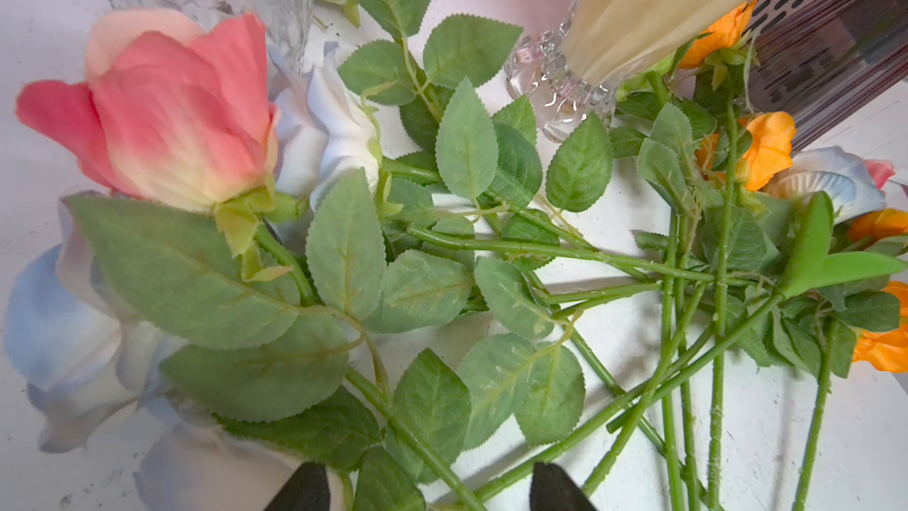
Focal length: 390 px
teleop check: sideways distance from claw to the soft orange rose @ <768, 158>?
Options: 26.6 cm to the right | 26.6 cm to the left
26.6 cm to the right
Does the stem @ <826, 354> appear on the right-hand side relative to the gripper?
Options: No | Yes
Yes
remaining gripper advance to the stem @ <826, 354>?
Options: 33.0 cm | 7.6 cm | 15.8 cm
15.8 cm
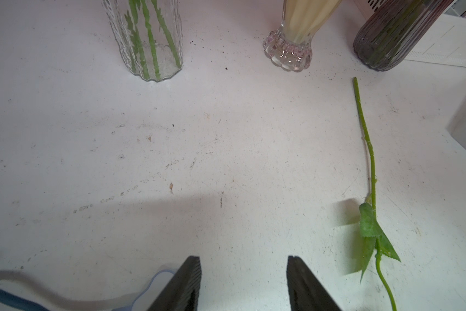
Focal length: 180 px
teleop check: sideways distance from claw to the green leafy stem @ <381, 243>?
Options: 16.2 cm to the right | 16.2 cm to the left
16.2 cm to the right
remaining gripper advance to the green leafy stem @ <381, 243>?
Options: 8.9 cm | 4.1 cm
8.9 cm
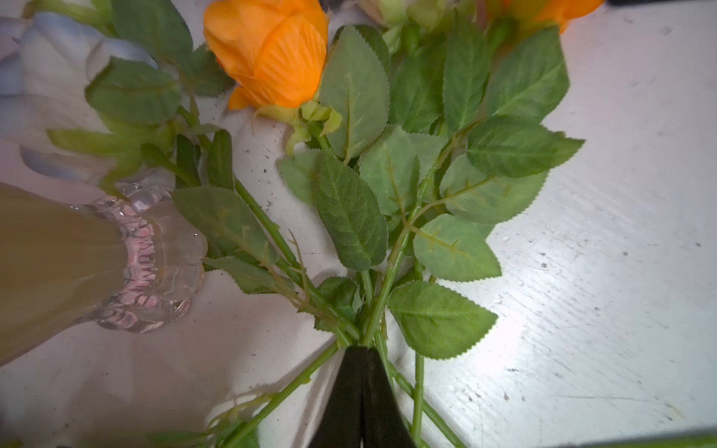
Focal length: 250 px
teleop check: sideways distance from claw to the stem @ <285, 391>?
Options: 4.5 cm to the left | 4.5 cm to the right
4.5 cm to the left
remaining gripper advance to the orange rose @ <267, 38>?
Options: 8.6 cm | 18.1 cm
8.6 cm
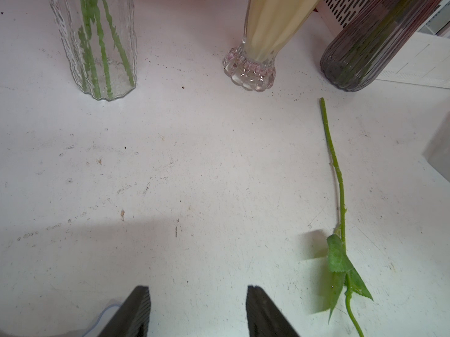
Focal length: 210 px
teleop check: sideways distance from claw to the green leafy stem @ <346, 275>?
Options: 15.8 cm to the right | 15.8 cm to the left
15.8 cm to the right
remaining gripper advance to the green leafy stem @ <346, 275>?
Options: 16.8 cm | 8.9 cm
8.9 cm
